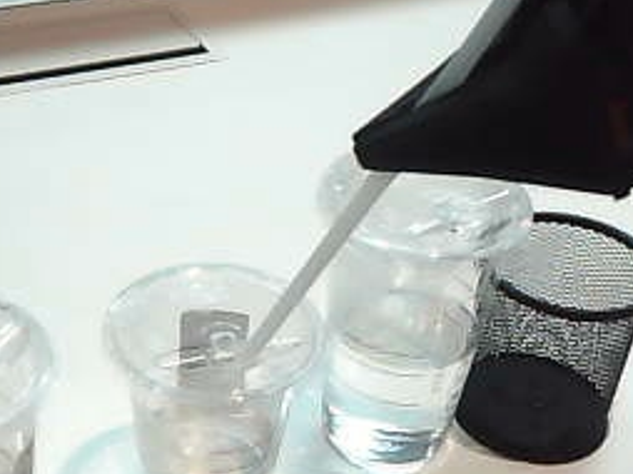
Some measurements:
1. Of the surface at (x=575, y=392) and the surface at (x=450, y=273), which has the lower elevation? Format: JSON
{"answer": "surface at (x=575, y=392)"}
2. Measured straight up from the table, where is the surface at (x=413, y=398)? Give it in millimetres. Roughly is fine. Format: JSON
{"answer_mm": 57}
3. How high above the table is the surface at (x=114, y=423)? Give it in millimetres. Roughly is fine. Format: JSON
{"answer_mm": 0}
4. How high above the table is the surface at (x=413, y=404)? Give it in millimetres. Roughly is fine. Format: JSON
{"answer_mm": 53}
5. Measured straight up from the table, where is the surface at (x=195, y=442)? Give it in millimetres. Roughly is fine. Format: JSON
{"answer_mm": 73}
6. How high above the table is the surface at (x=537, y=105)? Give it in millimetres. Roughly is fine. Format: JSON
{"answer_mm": 253}
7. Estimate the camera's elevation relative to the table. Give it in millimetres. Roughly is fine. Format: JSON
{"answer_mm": 410}
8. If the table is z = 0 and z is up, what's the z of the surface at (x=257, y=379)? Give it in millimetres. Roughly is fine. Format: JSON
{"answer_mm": 102}
